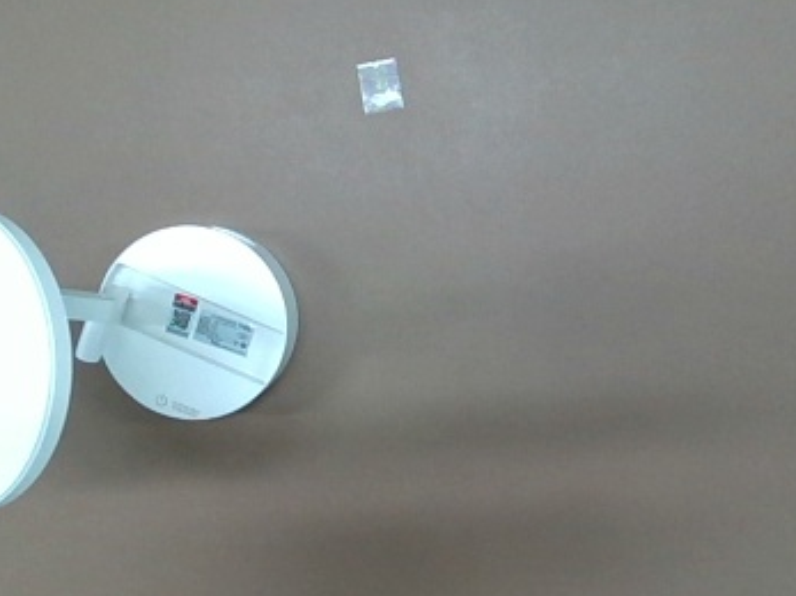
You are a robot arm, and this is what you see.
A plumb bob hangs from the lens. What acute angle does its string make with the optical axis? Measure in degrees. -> 5
